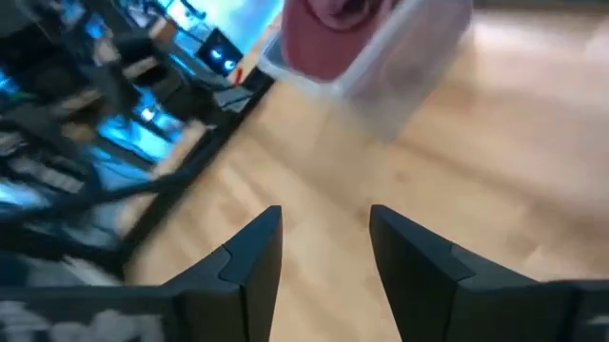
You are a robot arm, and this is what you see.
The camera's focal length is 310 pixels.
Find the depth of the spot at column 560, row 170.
The depth of the spot at column 560, row 170 is 29.8 cm.

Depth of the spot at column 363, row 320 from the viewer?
Measured from the camera, the spot at column 363, row 320 is 33.5 cm away.

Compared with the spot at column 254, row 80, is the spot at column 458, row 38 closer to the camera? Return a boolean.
True

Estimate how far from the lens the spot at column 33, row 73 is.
In camera coordinates, the spot at column 33, row 73 has a depth of 26.0 cm.

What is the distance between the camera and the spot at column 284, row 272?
Along the camera's viewing axis, the spot at column 284, row 272 is 41.9 cm out.

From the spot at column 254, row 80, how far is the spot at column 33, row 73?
The vector from the spot at column 254, row 80 to the spot at column 33, row 73 has a length of 42.6 cm.

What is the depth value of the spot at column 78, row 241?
The depth of the spot at column 78, row 241 is 56.4 cm.

